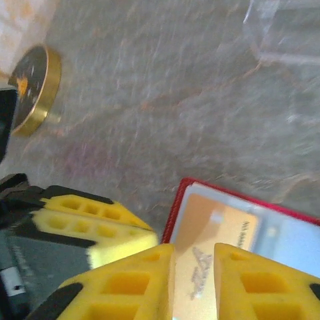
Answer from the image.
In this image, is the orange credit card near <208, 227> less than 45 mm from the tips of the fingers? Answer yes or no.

No.

